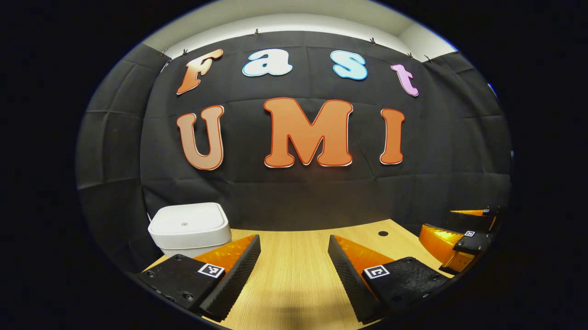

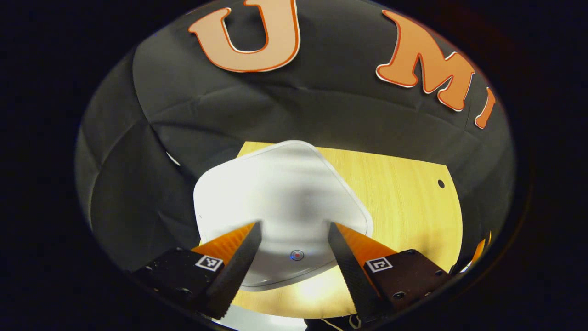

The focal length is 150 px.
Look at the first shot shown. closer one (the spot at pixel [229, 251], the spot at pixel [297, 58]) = spot at pixel [229, 251]
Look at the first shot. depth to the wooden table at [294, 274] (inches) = 14
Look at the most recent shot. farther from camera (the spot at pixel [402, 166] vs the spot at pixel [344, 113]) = spot at pixel [402, 166]
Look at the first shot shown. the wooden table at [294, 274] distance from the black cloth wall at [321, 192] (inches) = 15
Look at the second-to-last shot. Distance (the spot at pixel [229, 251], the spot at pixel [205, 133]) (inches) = 23
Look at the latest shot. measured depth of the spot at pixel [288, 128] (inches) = 19
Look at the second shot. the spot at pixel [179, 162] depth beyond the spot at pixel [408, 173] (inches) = 4
